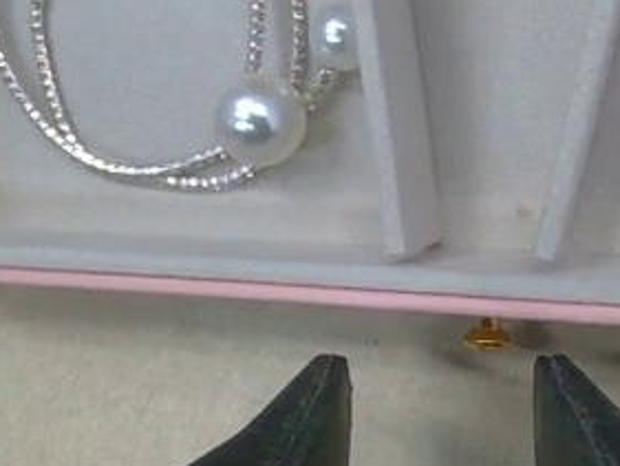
The point at x=18, y=160: less than 100 millimeters from camera? no
I want the one farther from the camera, the point at x=43, y=104 or the point at x=559, y=464. The point at x=43, y=104, by depth.
what depth is the point at x=495, y=363 at
(in mm) About 167 millimeters from the camera.
Is the point at x=102, y=5 nearer to the camera than the point at x=521, y=288, or the other way round? The point at x=521, y=288 is closer to the camera.
How far does the point at x=468, y=124 lie from the point of view of this shot? (in mm) It's roughly 165 millimeters from the lens.
